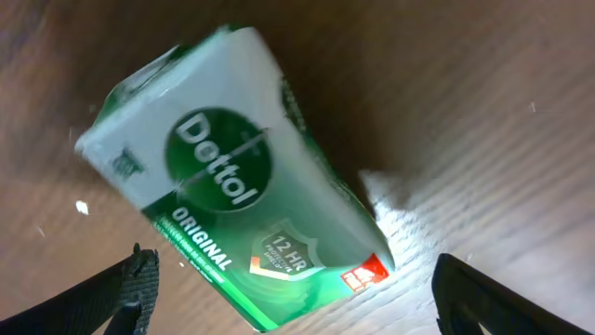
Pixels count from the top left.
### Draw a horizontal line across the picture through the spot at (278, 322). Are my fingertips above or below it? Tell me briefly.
In the picture, the fingertips are above the spot at (278, 322).

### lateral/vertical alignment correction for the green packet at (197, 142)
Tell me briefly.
Approximately 0.9 inches to the left and 1.8 inches up.

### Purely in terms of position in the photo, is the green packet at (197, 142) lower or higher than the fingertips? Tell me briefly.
In the photo, the green packet at (197, 142) appears higher than the fingertips.

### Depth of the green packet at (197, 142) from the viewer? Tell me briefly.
Approximately 2.9 inches.

